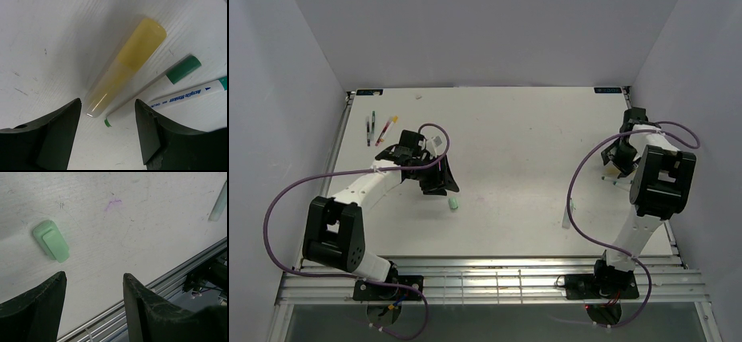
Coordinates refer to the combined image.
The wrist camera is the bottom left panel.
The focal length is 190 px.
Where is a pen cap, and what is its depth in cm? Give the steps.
Pixel: (51, 240)
Edges: (39, 223), (64, 260)
Apparent size = sqrt((64 - 39)^2 + (260 - 223)^2) = 45 px
Physical size: about 4.7 cm
Depth = focal length * physical size / apparent size = 190 * 4.7 / 45 = 19.8 cm
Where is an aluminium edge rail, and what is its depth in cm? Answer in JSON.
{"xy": [181, 272], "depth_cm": 45.9}
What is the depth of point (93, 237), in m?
0.24
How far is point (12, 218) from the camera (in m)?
0.17
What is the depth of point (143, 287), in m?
0.11
